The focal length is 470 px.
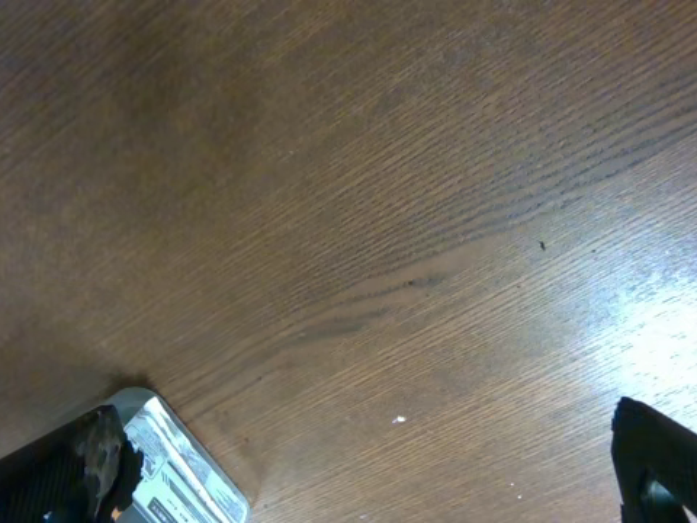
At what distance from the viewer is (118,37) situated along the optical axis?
231 mm

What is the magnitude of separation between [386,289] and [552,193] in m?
0.096

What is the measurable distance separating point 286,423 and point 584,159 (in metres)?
0.216

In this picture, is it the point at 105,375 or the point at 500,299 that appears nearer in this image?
the point at 500,299

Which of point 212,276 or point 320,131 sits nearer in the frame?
point 320,131

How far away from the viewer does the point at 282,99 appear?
23.2 cm

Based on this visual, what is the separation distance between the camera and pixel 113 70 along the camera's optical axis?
235mm

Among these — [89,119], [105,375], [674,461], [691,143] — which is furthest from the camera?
[105,375]

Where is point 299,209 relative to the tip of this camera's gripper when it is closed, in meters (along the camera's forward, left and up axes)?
(0.150, 0.025, 0.061)

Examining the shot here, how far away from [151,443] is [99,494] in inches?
7.31

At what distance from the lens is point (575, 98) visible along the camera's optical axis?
0.220m

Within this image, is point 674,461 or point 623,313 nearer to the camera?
point 674,461

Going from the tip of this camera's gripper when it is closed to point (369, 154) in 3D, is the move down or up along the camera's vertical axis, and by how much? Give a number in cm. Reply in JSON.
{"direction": "up", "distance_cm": 8.8}

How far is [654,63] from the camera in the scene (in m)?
0.213

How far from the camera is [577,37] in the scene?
21.3cm

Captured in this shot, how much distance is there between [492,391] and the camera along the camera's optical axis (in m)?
0.262

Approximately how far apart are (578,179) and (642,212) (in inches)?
1.44

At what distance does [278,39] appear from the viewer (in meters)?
0.225

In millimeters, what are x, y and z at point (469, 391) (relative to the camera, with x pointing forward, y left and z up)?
(264, -68, -73)

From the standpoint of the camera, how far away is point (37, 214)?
0.847ft

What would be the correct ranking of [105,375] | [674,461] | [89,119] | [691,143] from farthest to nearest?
[105,375] > [89,119] > [691,143] > [674,461]

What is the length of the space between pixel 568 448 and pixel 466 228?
142 mm

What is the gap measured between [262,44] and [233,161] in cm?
5.9

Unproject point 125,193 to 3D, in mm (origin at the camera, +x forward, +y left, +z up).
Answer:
(251, 119, 36)

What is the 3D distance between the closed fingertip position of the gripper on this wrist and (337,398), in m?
0.182

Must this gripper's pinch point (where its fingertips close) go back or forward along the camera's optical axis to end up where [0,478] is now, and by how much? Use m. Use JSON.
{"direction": "back", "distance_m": 0.030}

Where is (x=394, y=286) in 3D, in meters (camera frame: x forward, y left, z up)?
(0.251, -0.024, -0.013)
